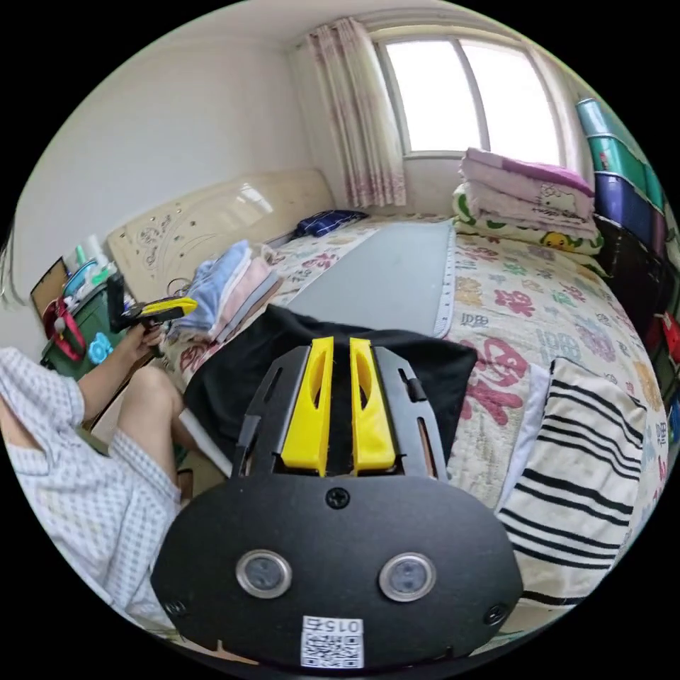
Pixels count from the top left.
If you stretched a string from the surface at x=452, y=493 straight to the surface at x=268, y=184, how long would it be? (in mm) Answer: Measured in 3D, the distance from the surface at x=452, y=493 to the surface at x=268, y=184 is 2140 millimetres.
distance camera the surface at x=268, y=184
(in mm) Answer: Along the camera's viewing axis, the surface at x=268, y=184 is 1403 millimetres out.
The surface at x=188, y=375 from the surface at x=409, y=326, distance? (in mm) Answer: Going straight from the surface at x=188, y=375 to the surface at x=409, y=326 covers 679 millimetres.
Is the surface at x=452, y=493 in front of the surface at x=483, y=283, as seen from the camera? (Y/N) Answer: Y
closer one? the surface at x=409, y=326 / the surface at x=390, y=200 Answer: Checking the surface at x=409, y=326 against the surface at x=390, y=200, the one with less depth is the surface at x=409, y=326.
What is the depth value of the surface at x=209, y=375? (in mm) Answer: The camera is separated from the surface at x=209, y=375 by 471 millimetres.
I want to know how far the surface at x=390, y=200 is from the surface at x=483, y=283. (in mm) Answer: In the real scene, the surface at x=390, y=200 and the surface at x=483, y=283 are separated by 1541 millimetres, point to point.
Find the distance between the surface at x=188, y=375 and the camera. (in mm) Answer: The surface at x=188, y=375 appears at a camera distance of 538 millimetres.
